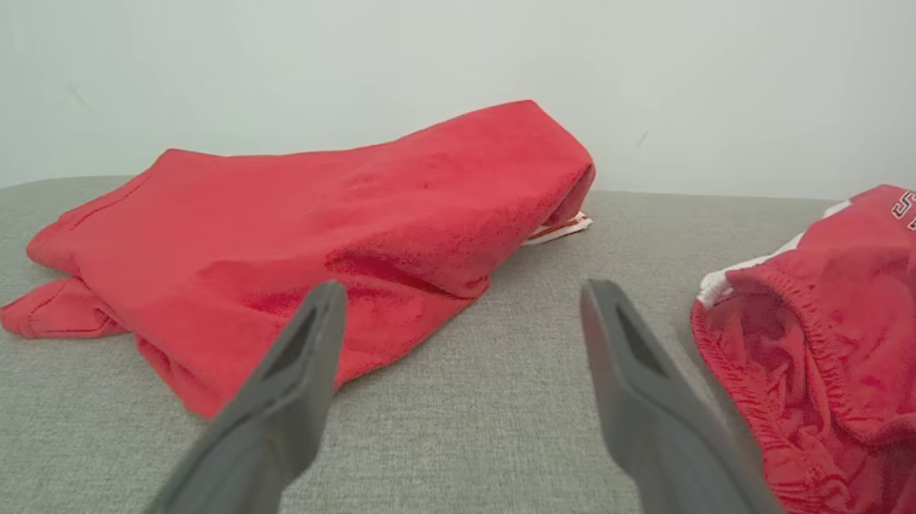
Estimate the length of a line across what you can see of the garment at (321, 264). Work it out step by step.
Real size: about 33.9 cm
Edge pixels: (0, 309), (581, 229)
Size in pixels = sqrt((581 - 0)^2 + (309 - 229)^2) = 586 px
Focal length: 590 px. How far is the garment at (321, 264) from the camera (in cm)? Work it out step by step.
Depth = focal length * real size / size in pixels = 590 * 33.9 / 586 = 34.1 cm
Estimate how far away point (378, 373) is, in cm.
27.2
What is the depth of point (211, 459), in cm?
7.1
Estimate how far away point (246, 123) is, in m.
0.63
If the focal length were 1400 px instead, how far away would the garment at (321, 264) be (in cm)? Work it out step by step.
Depth = focal length * real size / size in pixels = 1400 * 33.9 / 586 = 81.0 cm
